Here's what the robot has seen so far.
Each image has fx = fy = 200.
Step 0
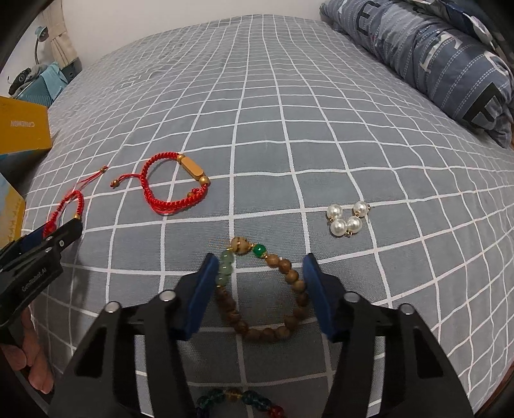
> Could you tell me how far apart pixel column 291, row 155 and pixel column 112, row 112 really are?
Just about 34.3 cm.
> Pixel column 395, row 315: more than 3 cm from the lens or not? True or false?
True.
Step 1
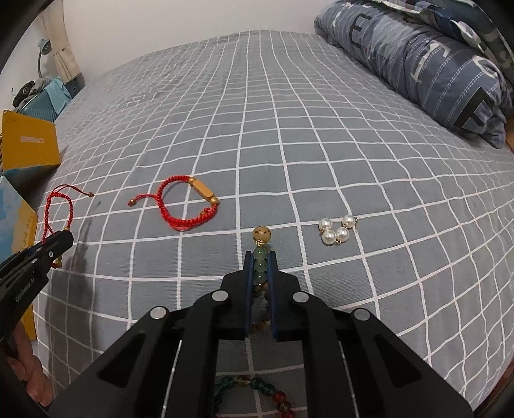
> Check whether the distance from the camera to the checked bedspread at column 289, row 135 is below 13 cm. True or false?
False.
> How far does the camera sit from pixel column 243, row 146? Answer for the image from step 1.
Somewhere near 22.9 cm.
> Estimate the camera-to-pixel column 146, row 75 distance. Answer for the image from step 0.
Approximately 36.4 cm.
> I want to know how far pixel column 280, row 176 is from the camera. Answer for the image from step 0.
Pixel column 280, row 176 sits about 15.4 cm away.
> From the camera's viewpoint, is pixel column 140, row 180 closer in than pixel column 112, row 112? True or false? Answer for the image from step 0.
True.
